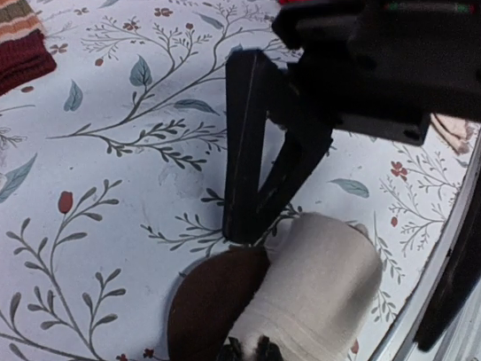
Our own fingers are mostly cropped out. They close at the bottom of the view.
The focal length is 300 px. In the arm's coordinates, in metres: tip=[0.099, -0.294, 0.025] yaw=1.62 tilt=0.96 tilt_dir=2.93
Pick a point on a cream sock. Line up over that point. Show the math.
Cream sock: at (310, 305)
Going straight down, the gripper lands at: (250, 357)
Gap right in the image ≈ 0.016 m
Gap up in the image ≈ 0.017 m
Image right, in the arm's axes = (cos(yaw), sin(yaw)) = (cos(1.62), sin(1.62)) = (-0.049, 0.999)
Image up, in the arm's axes = (-sin(yaw), cos(yaw)) = (-0.999, -0.049)
Move = gap right × image right + gap up × image up = 0.016 × (-0.049, 0.999) + 0.017 × (-0.999, -0.049) = (-0.018, 0.015) m
New position = tip + move = (0.099, -0.294) + (-0.018, 0.015) = (0.081, -0.279) m
Length of the move = √((-0.018)² + 0.015²) = 0.023 m
Lined up already (within 0.02 m)? 0.023 ≥ 0.02, so no
